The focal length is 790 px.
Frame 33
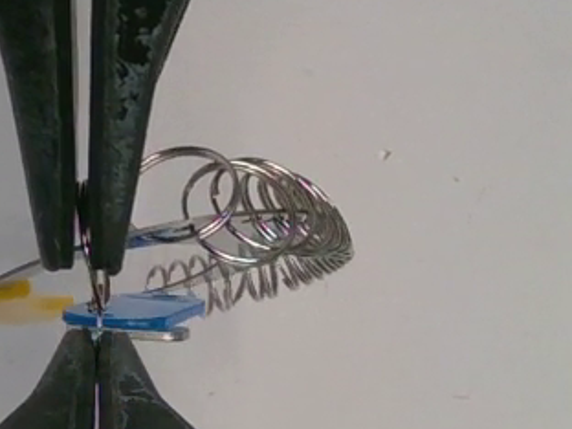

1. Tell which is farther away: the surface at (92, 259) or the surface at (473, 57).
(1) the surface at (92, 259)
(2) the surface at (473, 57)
2
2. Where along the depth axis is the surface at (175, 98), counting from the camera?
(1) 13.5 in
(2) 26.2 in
1
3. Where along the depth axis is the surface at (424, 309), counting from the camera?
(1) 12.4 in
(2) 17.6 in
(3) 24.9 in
1
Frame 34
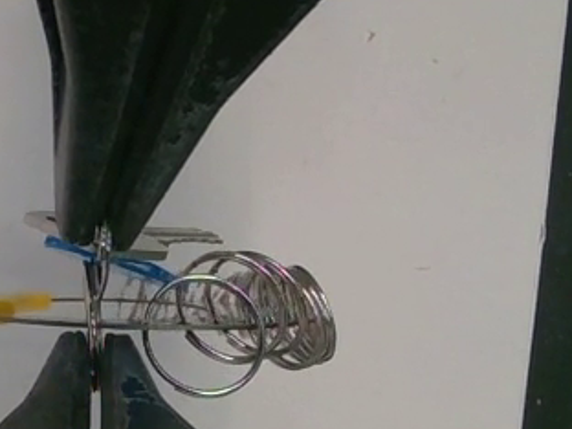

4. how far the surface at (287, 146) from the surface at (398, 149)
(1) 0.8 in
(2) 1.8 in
2
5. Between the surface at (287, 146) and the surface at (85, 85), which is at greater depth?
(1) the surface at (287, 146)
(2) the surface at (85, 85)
1
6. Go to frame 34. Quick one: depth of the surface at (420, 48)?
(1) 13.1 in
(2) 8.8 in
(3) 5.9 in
1
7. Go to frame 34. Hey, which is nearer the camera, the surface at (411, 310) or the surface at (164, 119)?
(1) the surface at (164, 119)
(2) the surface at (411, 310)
1
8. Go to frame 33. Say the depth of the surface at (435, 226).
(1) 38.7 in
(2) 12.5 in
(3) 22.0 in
2
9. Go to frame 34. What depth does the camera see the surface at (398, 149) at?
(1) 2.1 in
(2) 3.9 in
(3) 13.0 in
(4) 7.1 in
3
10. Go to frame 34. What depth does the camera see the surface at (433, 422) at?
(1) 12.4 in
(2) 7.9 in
1
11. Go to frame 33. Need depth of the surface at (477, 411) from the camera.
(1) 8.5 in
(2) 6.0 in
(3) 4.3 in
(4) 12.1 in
4
